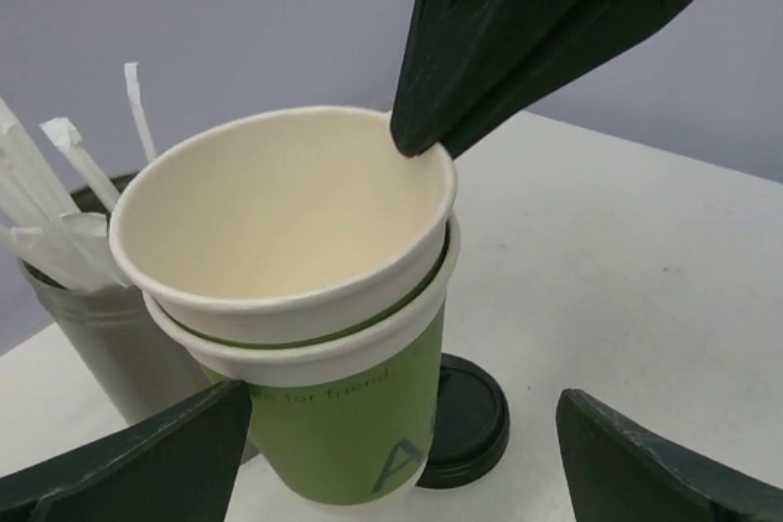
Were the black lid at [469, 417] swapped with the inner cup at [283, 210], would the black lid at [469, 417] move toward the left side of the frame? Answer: Yes
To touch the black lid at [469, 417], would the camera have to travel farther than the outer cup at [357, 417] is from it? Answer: Yes
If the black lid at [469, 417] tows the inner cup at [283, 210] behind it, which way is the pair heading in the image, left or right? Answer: Right
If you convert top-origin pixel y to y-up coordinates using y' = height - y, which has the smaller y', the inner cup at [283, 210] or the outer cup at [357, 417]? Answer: The outer cup
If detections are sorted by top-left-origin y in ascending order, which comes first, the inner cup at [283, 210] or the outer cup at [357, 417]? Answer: The inner cup
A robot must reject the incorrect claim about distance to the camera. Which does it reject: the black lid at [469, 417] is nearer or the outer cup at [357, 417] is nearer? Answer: The black lid is nearer
